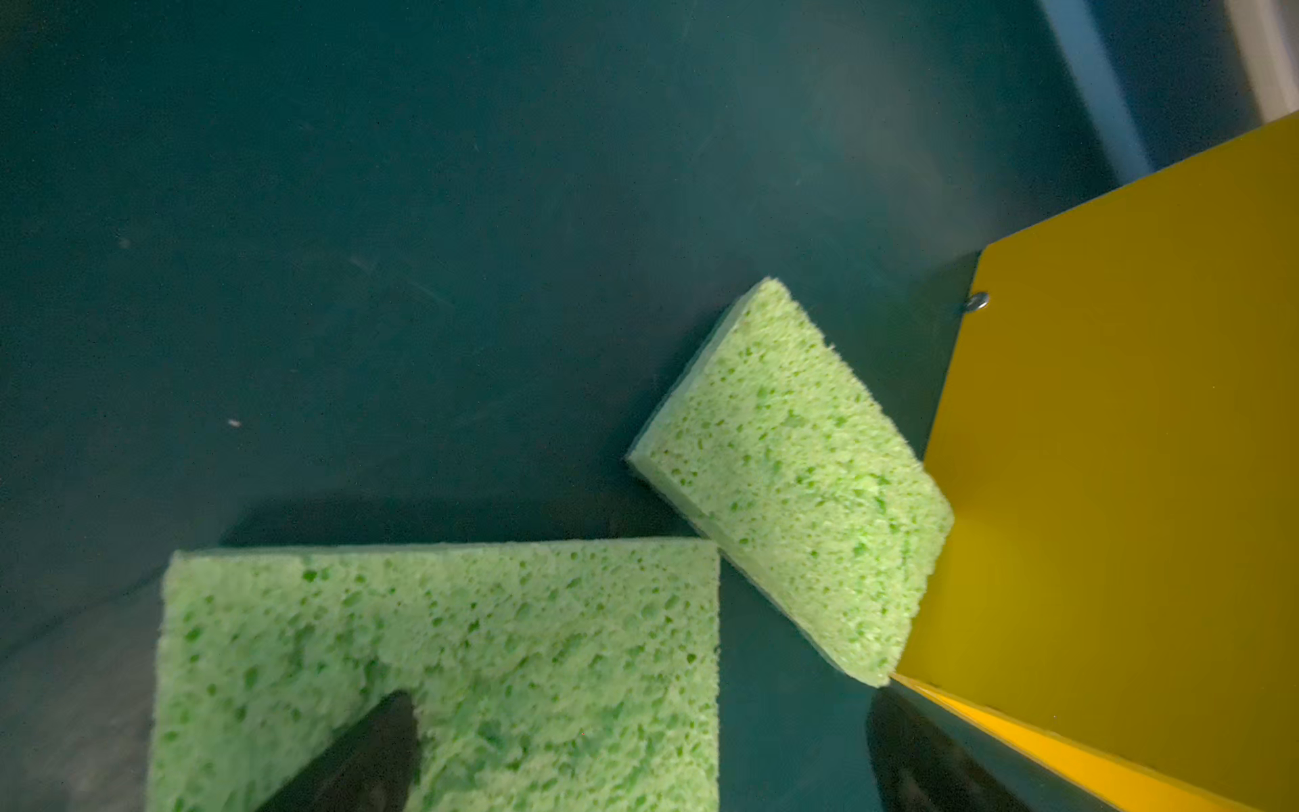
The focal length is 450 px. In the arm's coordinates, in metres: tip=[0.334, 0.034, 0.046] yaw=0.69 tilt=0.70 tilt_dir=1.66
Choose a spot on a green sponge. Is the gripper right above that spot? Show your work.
Green sponge: at (435, 668)
Going straight down, the gripper lands at: (607, 672)
Gap right in the image ≈ -0.038 m
Gap up in the image ≈ 0.006 m
Image right, in the arm's axes = (cos(yaw), sin(yaw)) = (cos(0.69), sin(0.69)) = (0.771, 0.637)
Image up, in the arm's axes = (-sin(yaw), cos(yaw)) = (-0.637, 0.771)
Move = gap right · image right + gap up · image up = -0.038 · (0.771, 0.637) + 0.006 · (-0.637, 0.771) = (-0.033, -0.020) m
Target = tip + move = (0.334, 0.034) + (-0.033, -0.020) = (0.301, 0.014) m
Length of the move = √((-0.033)² + (-0.020)²) = 0.039 m
Lined up (within 0.02 m)? 0.039 ≥ 0.02, so no
